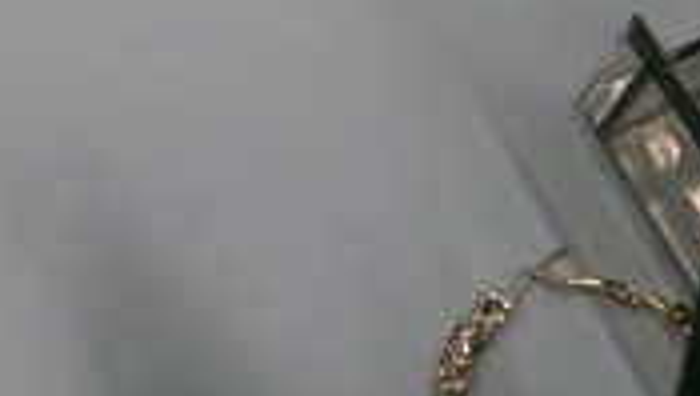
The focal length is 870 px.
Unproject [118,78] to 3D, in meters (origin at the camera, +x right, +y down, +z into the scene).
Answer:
(-0.040, -0.021, 0.147)

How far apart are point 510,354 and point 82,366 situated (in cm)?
6.6

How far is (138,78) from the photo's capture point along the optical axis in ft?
0.483

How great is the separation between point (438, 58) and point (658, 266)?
0.151 ft

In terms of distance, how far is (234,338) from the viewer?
13.6 centimetres

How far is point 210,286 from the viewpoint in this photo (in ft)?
0.453

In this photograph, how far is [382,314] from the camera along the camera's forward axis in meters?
0.138

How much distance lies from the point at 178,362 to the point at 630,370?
67 millimetres

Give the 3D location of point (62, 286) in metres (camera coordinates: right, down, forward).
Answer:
(-0.047, 0.015, 0.137)

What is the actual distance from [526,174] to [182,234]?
0.055 metres

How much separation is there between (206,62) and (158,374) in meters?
0.053

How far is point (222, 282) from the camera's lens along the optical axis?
13.8 centimetres

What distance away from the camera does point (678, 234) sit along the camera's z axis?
0.466 ft

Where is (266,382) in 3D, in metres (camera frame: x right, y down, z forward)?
(-0.013, 0.028, 0.135)

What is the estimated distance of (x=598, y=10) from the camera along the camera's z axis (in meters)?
0.152

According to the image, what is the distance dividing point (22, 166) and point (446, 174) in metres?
0.071

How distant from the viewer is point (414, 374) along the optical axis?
13.5 centimetres

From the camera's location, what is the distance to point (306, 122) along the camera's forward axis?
14.6cm
